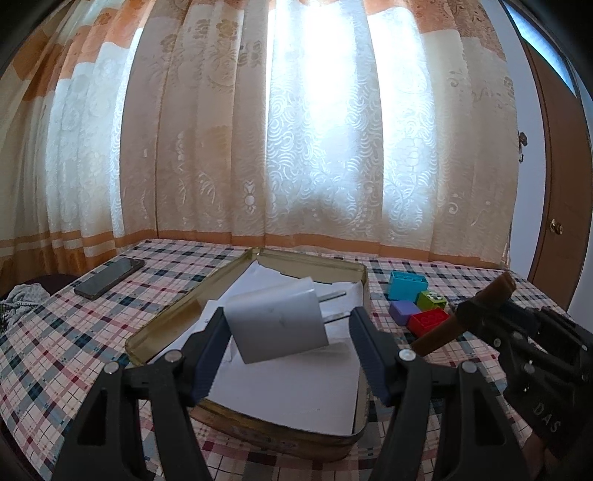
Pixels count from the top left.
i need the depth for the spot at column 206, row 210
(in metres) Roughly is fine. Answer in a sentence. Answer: The camera is separated from the spot at column 206, row 210 by 0.53 m.
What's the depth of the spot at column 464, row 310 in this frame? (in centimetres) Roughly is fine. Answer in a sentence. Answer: The estimated depth of the spot at column 464, row 310 from the camera is 11 cm.
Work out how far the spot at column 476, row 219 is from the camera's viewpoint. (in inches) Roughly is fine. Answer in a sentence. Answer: The spot at column 476, row 219 is at a depth of 18 in.
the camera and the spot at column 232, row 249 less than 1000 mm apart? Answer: Yes.
